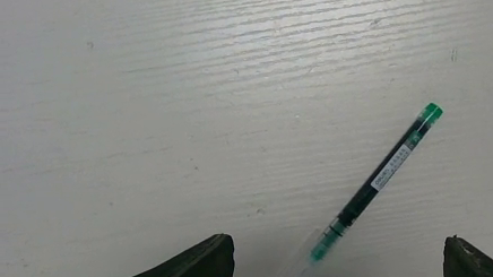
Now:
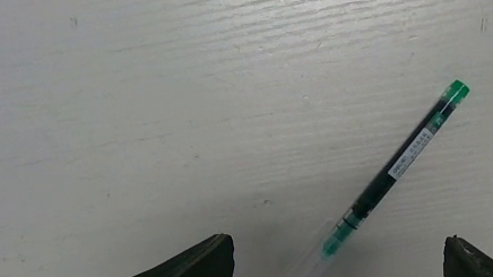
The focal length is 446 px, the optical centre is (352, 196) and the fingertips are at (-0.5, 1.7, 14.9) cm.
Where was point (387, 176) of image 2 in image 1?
[369, 188]
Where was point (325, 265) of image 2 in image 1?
[312, 270]
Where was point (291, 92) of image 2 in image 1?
[284, 111]
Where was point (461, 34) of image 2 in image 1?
[435, 63]
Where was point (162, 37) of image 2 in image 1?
[169, 61]
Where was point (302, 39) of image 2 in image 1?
[295, 64]
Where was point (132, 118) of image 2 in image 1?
[138, 132]
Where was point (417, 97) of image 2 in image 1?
[397, 118]
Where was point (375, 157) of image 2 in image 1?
[359, 170]
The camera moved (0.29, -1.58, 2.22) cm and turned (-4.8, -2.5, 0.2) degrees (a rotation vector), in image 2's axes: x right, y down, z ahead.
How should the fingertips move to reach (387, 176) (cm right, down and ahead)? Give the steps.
In image 1: (369, 188)
Lens distortion: small
Without the rotation = (369, 188) rotated by (4.8, 2.5, -0.2) degrees = (389, 150)
Parallax in y = 150 - 176 = -26 px
Pixels from centre = 150 - 196 = -46 px
Depth = (focal length · move down - pixels from centre · move ahead) / parallax = (446 · (-1.58) - (-46) · 2.22) / (-26) = (-704.68 - (-102.12)) / (-26) = -602.56 / (-26) = 23.2 cm
Right of the camera = (x - centre x) · depth / focal length = (387 - 352) · 23.2 / 446 = 1.8 cm
Down from the camera = (y - centre y) · depth / focal length = (176 - 196) · 23.2 / 446 = -1.0 cm
Offset = (right, down, depth) - fingertips = (1.8, -1.0, 23.2) - (-0.5, 1.7, 14.9) = (2.3, -2.7, 8.3) cm
Between the fingers? no
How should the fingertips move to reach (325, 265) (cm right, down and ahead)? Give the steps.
In image 1: (312, 270)
Lens distortion: small
Without the rotation = (312, 270) rotated by (4.8, 2.5, -0.2) degrees = (332, 232)
Parallax in y = 232 - 265 = -33 px
Pixels from centre = 232 - 196 = 36 px
Depth = (focal length · move down - pixels from centre · move ahead) / parallax = (446 · (-1.58) - 36 · 2.22) / (-33) = (-704.68 - 79.92) / (-33) = -784.6 / (-33) = 23.8 cm
Right of the camera = (x - centre x) · depth / focal length = (325 - 352) · 23.8 / 446 = -1.4 cm
Down from the camera = (y - centre y) · depth / focal length = (265 - 196) · 23.8 / 446 = 3.7 cm
Offset = (right, down, depth) - fingertips = (-1.4, 3.7, 23.8) - (-0.5, 1.7, 14.9) = (-0.9, 2.0, 8.9) cm
Between the fingers? no
